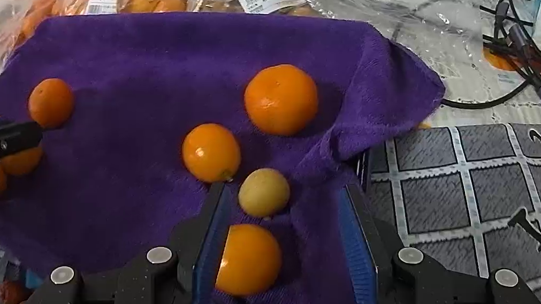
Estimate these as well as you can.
Operator: Measuring in pixels up from the bottom edge of the photo, is the orange at (281, 98) at a lesser height than the dull yellow round fruit at (264, 195)?
Robot: No
Operator: After a vertical flip of this frame, where would the towel at (109, 190) appear: right or left?
Robot: Left
